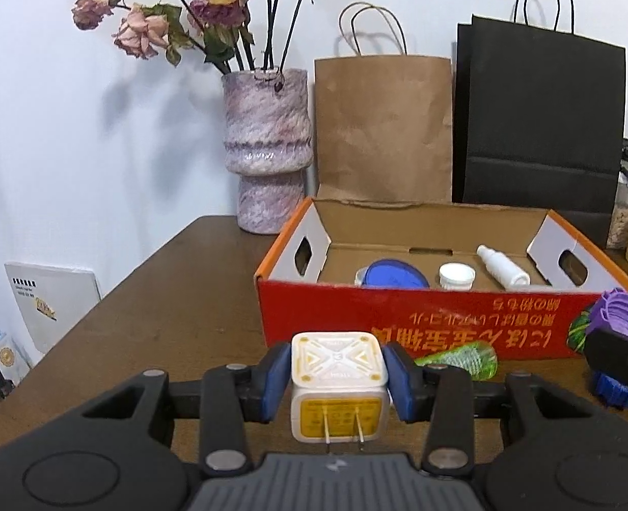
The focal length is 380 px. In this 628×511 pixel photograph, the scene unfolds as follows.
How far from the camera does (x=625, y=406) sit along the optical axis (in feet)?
0.673

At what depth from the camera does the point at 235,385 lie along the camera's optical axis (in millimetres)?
97

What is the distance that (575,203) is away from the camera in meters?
0.456

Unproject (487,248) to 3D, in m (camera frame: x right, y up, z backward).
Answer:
(0.216, 0.009, -0.441)

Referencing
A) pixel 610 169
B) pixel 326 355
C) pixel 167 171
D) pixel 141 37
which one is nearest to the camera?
pixel 326 355

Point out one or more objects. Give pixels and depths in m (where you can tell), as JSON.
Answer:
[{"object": "white bottle", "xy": [501, 265], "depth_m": 0.395}, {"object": "green bottle", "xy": [463, 359]}, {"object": "red cardboard box", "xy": [417, 318], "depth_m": 0.277}, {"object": "blue lid", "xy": [396, 275], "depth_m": 0.361}, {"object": "wooden table", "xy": [163, 303], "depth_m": 0.393}, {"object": "white plug adapter", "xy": [338, 377], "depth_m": 0.124}]

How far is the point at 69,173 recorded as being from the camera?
0.721 m

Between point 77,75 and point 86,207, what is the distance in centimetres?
29.6

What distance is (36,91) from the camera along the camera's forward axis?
65.1 cm

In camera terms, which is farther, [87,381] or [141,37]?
[141,37]

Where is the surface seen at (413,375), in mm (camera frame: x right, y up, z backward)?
(29, -36, -106)

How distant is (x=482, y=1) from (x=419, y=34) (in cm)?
12.5

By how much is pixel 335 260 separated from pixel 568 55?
437mm

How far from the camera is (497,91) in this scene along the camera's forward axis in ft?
1.409

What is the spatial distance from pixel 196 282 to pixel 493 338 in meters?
0.328

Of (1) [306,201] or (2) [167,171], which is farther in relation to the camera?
(2) [167,171]

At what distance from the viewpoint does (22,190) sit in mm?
768

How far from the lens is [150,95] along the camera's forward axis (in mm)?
623
